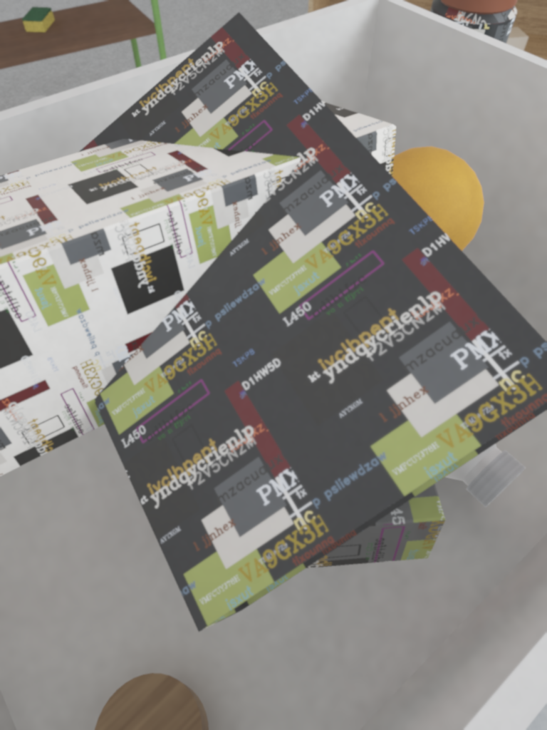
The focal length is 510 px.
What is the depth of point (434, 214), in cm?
22.8
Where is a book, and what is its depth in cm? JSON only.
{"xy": [304, 345], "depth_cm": 16.1}
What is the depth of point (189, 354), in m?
0.174
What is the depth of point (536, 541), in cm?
29.2
